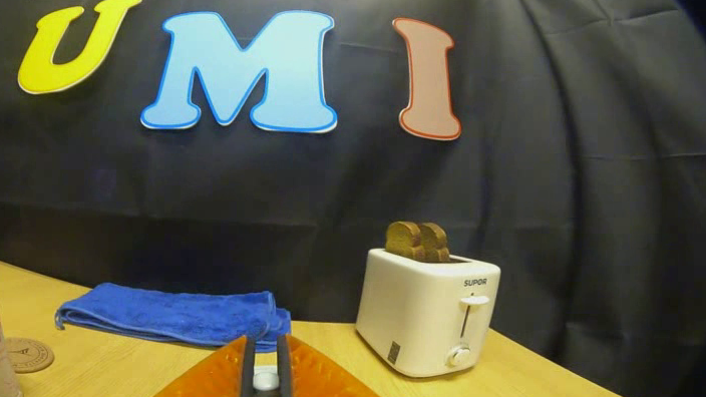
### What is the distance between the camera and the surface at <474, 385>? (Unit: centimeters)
around 32.5 cm

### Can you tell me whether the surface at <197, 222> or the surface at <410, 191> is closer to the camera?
the surface at <197, 222>

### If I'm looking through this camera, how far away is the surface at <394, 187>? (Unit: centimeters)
around 58.2 cm

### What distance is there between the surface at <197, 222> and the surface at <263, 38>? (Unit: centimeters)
around 41.6 cm

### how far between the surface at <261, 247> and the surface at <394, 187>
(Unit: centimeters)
around 26.5 cm

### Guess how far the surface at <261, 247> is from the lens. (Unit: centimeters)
around 51.5 cm

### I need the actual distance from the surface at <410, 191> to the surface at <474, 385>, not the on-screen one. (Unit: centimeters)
around 38.9 cm

